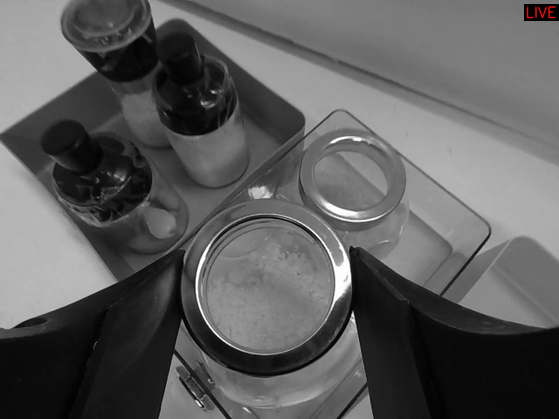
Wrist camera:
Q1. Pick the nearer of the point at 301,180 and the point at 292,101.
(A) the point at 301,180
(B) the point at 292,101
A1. A

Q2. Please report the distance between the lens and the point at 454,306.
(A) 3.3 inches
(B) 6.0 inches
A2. A

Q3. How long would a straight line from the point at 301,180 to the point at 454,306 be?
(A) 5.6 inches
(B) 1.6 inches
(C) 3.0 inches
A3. A

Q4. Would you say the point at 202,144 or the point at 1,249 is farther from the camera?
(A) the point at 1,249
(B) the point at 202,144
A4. A

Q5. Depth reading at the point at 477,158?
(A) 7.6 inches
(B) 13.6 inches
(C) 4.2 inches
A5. B

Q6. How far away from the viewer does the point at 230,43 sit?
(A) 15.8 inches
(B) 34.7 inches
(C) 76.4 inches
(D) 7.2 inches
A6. A

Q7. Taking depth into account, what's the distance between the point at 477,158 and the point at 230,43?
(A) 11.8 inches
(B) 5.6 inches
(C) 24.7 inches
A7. A

